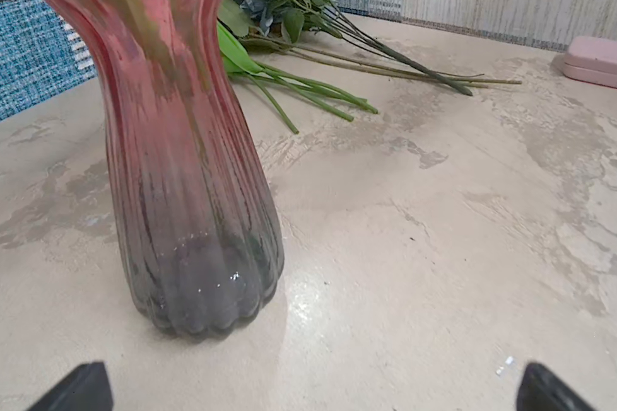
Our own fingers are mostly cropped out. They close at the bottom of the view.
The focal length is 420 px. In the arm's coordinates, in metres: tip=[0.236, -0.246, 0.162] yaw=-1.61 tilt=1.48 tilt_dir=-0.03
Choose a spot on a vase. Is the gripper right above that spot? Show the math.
Vase: pixel (178, 120)
Where the gripper would land: below the picture
Gap right in the picture ≈ -0.060 m
Gap up in the picture ≈ 0.127 m
Picture right, in the arm's axes = (cos(yaw), sin(yaw)) = (cos(-1.61), sin(-1.61)) = (-0.039, -0.999)
Picture up, in the arm's axes = (-sin(yaw), cos(yaw)) = (0.999, -0.039)
Move = gap right × picture right + gap up × picture up = -0.060 × (-0.039, -0.999) + 0.127 × (0.999, -0.039) = (0.129, 0.055) m
Target = tip + move = (0.236, -0.246) + (0.129, 0.055) = (0.365, -0.191) m
Length of the move = √(0.129² + 0.055²) = 0.140 m
Lined up (within 0.02 m)? 0.140 ≥ 0.02, so no
